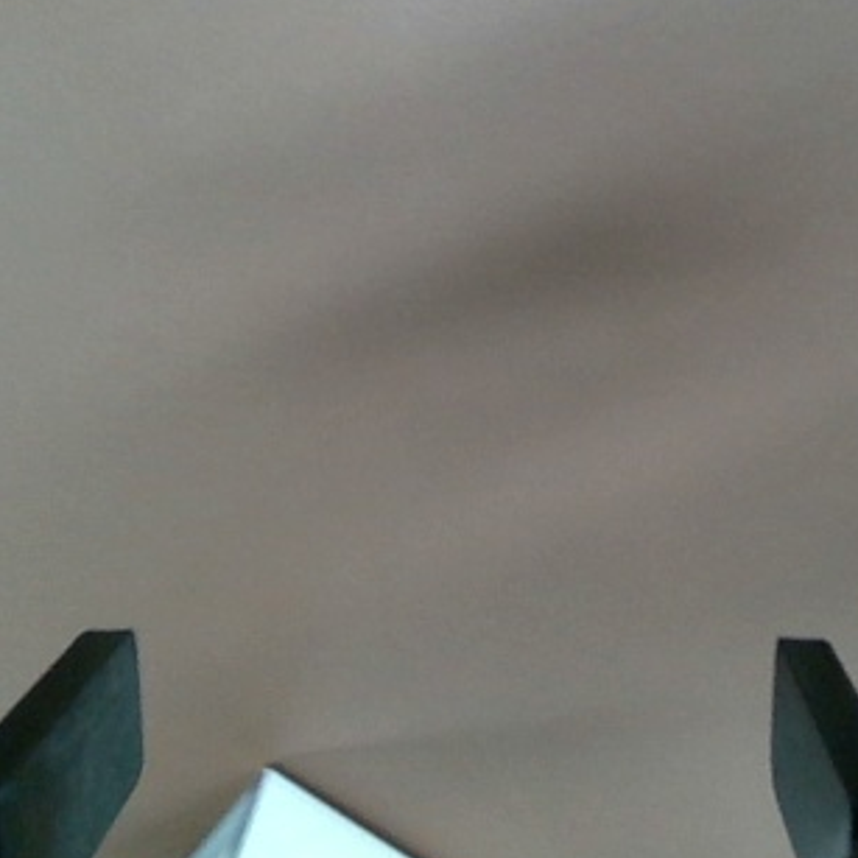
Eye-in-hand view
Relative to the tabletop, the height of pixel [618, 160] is 0.0 cm.
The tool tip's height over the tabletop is 28.0 cm.
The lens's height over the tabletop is 41.7 cm.
